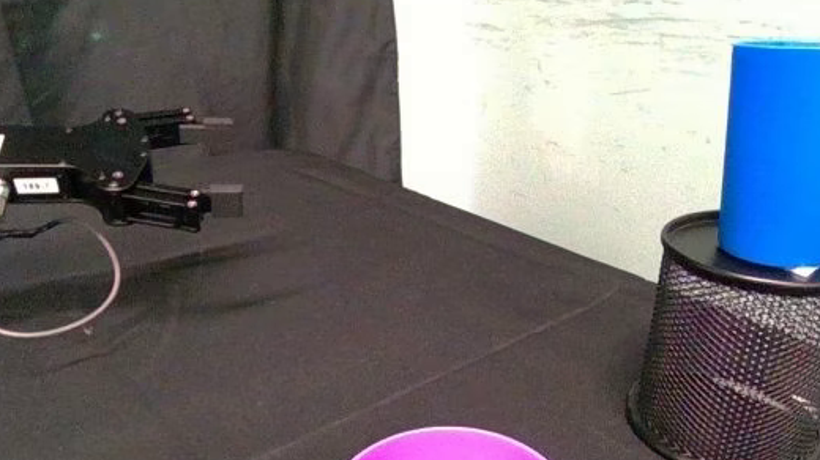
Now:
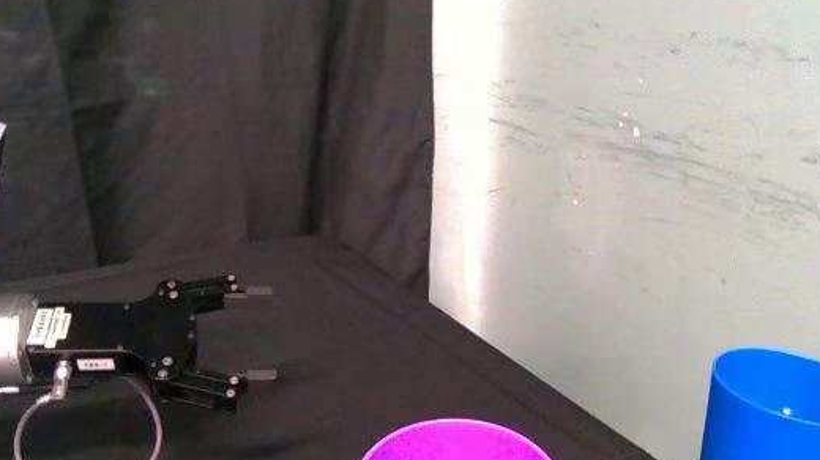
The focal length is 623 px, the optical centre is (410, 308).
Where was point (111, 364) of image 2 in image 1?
[54, 185]
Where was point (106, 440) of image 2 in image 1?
[62, 308]
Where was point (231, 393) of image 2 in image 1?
[192, 204]
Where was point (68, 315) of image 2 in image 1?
[1, 137]
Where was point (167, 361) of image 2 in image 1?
[118, 175]
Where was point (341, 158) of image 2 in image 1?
[301, 67]
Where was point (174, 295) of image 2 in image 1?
[122, 121]
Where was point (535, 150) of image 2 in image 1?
[502, 45]
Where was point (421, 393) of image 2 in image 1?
[404, 252]
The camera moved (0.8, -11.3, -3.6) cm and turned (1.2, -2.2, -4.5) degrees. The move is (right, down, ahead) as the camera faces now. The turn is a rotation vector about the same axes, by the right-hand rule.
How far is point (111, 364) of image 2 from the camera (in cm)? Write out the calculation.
In image 1: (54, 185)
Lens distortion: small
Without the rotation = (54, 185) rotated by (-1.2, 2.2, 4.5) degrees = (96, 175)
Disparity in y = 175 - 364 = -189 px
Pixels from centre = 175 - 308 = -133 px
Depth = (focal length × move down - pixels from centre × move ahead) / disparity = (623 × (-11.3) - (-133) × (-3.6)) / (-189) = (-7039.9 - 478.8) / (-189) = -7518.7 / (-189) = 39.8 cm
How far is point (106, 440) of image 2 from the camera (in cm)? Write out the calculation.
In image 1: (62, 308)
Lens distortion: small
Without the rotation = (62, 308) rotated by (-1.2, 2.2, 4.5) degrees = (93, 295)
Disparity in y = 295 - 440 = -145 px
Pixels from centre = 295 - 308 = -13 px
Depth = (focal length × move down - pixels from centre × move ahead) / disparity = (623 × (-11.3) - (-13) × (-3.6)) / (-145) = (-7039.9 - 46.8) / (-145) = -7086.7 / (-145) = 48.9 cm
